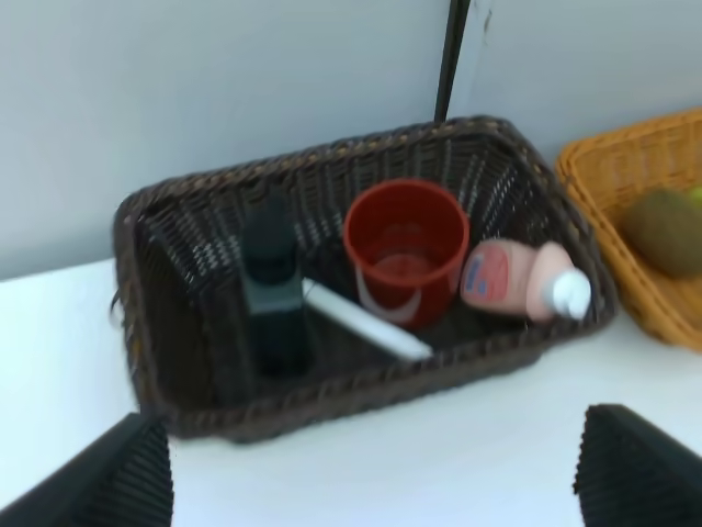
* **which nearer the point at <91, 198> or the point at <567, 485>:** point at <567, 485>
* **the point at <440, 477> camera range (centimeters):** 44.8
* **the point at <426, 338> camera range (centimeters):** 49.5
